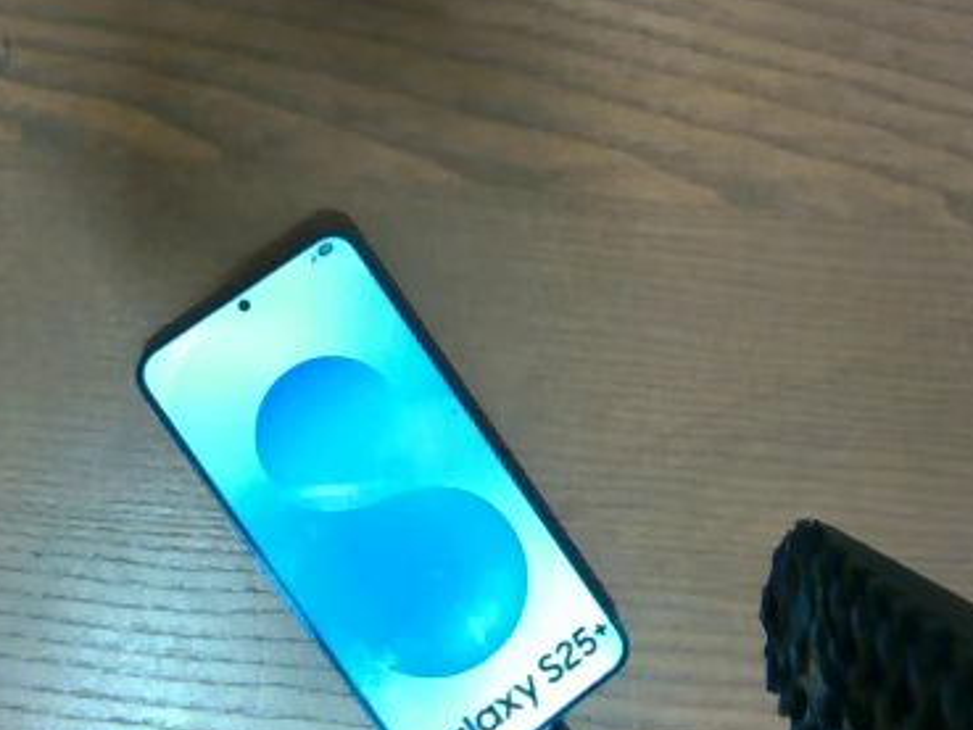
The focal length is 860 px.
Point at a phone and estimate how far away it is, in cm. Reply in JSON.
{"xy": [315, 404], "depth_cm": 24.6}
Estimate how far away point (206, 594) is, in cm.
24.8
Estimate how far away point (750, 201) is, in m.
0.28
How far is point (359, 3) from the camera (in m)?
0.27
